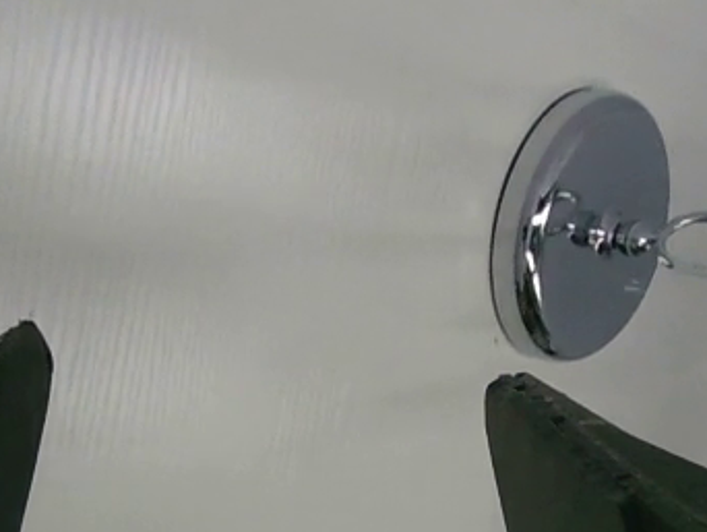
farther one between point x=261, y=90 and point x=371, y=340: Point x=371, y=340
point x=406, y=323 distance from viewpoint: 36.8 cm
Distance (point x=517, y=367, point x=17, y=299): 28.4 cm
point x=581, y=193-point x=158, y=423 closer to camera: Point x=158, y=423
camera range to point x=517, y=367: 44.2 cm
